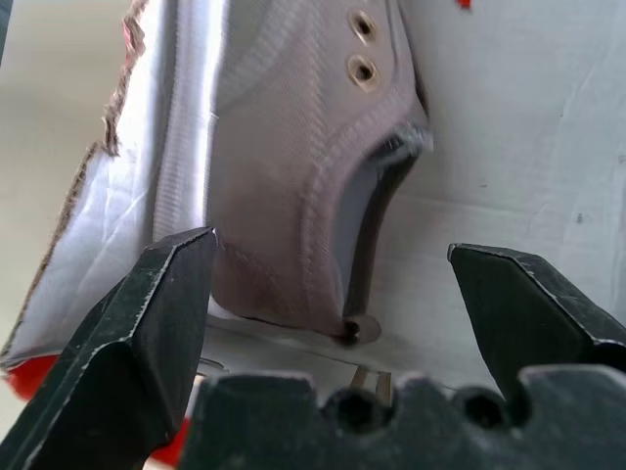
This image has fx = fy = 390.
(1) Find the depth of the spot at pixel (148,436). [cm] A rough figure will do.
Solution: 6 cm
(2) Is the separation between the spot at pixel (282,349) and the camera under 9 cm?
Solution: no
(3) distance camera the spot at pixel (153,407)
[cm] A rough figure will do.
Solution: 6 cm
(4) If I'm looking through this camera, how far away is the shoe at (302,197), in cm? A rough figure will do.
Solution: 10 cm
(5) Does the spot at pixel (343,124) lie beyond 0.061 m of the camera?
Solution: yes
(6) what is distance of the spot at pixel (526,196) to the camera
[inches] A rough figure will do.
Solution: 5 in
